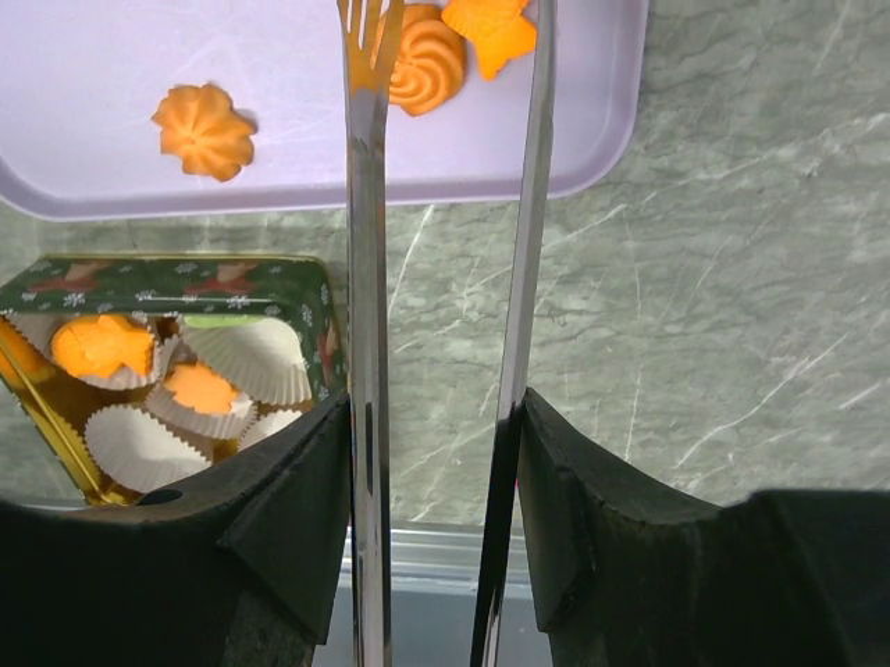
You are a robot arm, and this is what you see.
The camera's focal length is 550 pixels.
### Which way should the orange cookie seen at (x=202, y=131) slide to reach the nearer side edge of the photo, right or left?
Left

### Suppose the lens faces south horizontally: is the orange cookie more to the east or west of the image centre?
East

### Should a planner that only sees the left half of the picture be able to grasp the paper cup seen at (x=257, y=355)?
Yes

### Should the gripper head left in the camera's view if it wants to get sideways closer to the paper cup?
Yes

